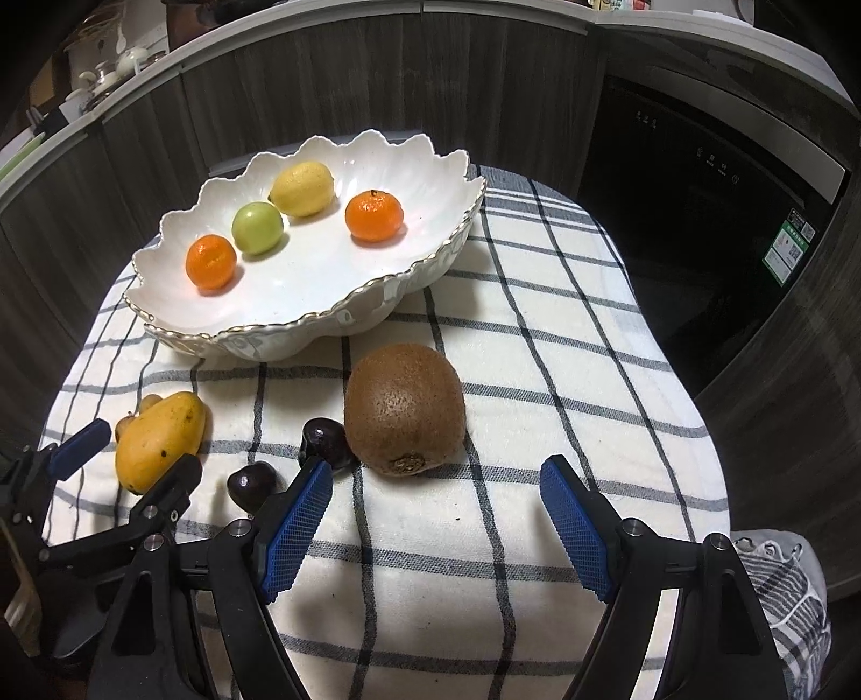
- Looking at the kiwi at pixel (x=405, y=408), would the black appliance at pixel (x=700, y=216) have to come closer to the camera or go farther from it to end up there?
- Closer.
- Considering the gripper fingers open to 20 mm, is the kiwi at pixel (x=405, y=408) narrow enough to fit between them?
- No.
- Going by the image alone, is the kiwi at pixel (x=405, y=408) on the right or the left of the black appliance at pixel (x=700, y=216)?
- Left.
